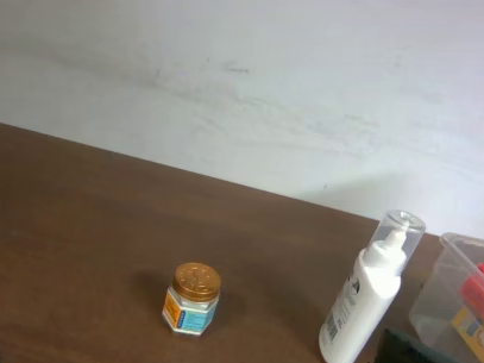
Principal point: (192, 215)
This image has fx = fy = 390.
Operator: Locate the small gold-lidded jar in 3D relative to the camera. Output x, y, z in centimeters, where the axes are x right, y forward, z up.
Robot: (-0.1, 31.2, -7.0)
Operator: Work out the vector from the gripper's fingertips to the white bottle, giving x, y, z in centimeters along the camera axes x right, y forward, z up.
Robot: (13.6, 19.5, -2.0)
